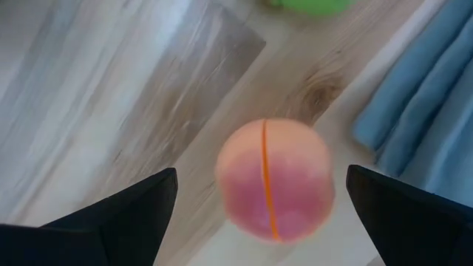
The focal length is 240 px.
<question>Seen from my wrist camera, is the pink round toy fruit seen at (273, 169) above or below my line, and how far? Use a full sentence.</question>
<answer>On the wrist cam picture, the pink round toy fruit seen at (273, 169) is away from where the fingers aim, vertically, by 1.5 centimeters up.</answer>
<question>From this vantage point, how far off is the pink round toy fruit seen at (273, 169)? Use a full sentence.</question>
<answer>The estimated depth of the pink round toy fruit seen at (273, 169) from the camera is 8.5 centimeters.</answer>
